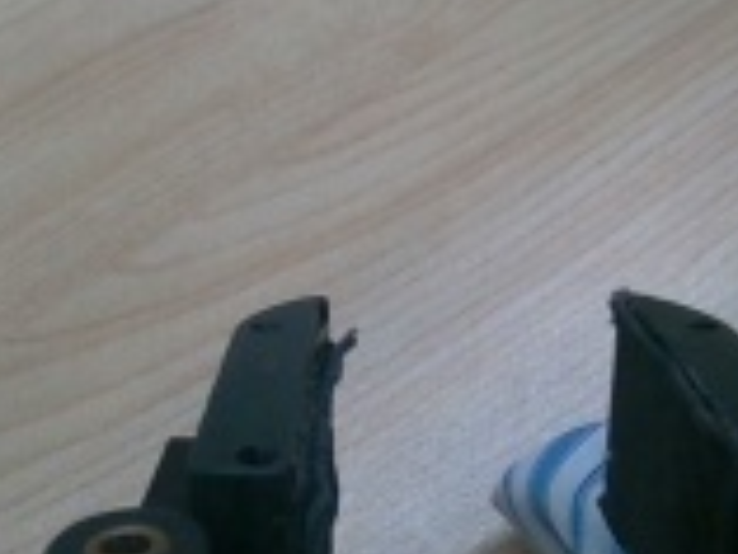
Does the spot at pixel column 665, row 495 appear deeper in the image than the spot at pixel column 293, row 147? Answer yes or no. No
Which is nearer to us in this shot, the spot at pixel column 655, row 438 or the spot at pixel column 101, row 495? The spot at pixel column 655, row 438
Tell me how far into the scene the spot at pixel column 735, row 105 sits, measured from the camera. 19.5 cm
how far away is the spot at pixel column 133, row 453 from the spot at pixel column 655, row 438 9.5 cm
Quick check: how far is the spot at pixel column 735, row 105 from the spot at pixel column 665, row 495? 12.9 cm
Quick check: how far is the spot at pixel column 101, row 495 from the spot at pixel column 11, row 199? 5.7 cm
